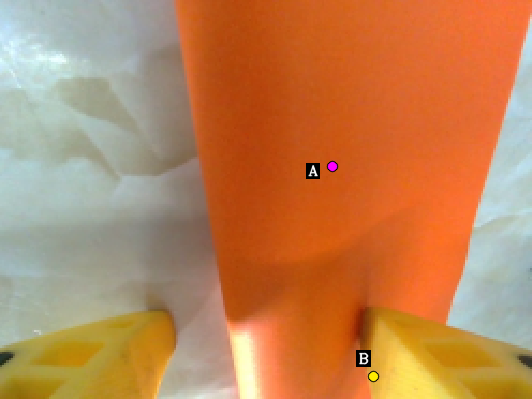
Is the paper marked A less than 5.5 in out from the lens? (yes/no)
Yes
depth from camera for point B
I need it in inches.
That's 3.3 in.
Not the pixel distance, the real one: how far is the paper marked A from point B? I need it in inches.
roughly 2.2 in
